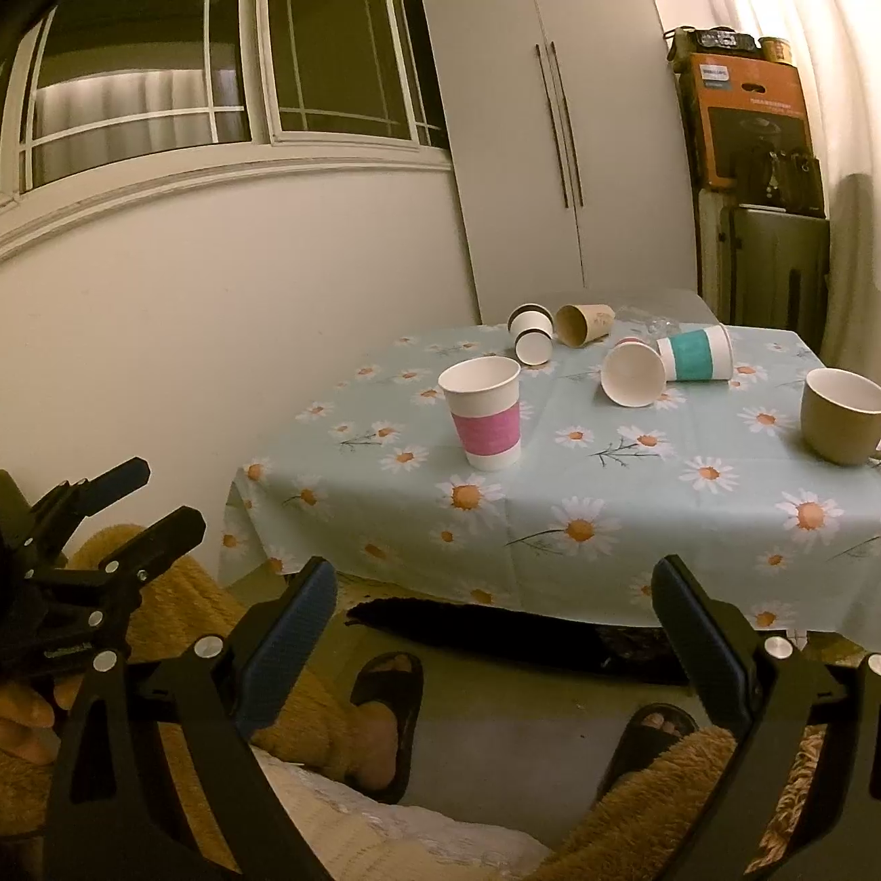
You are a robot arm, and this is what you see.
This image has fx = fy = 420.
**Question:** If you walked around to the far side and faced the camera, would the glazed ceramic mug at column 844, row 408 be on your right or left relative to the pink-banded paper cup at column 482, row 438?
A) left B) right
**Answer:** A

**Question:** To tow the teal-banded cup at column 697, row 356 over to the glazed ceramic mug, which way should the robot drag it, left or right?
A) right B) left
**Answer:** A

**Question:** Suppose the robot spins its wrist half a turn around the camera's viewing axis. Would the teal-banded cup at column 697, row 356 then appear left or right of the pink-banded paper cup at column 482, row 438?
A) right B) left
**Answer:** B

